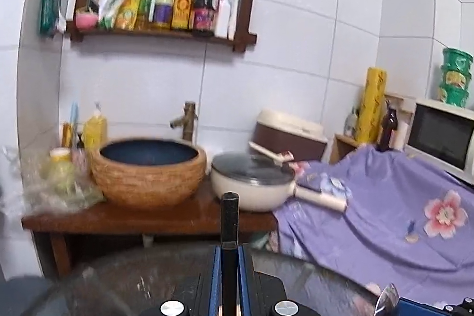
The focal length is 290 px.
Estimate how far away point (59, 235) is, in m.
0.747
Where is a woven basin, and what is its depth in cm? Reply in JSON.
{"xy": [137, 172], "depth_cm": 76.4}
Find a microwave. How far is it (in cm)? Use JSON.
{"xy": [466, 142], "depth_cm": 76.4}
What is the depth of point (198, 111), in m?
1.183
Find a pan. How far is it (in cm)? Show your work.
Position in the image: (261, 182)
Edge pixels: (210, 176), (330, 194)
Size in the image = √((330 - 210)² + (194 - 176)²) = 121 px
True size ≈ 38.8 cm
Distance = focal length × true size / size in the image = 290 × 38.8 / 121 = 93.0 cm
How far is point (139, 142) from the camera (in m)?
1.060
